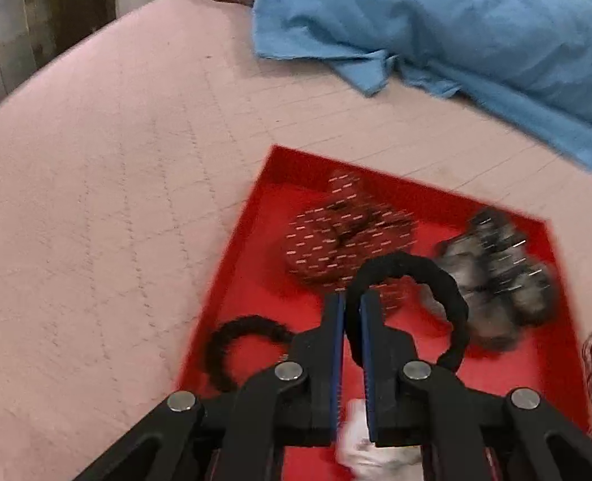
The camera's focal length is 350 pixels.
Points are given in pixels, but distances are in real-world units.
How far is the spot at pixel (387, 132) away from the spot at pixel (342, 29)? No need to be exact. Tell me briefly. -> My estimate is 186 mm.
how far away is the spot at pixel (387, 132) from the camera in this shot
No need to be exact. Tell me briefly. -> 339 mm.
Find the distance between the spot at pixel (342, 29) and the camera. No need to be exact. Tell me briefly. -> It's about 403 mm away.
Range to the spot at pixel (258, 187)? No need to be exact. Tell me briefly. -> 231 mm, roughly.
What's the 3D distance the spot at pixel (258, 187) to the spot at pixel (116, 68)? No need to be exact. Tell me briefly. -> That's roughly 311 mm.
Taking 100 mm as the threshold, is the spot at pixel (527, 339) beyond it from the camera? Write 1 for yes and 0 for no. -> 1
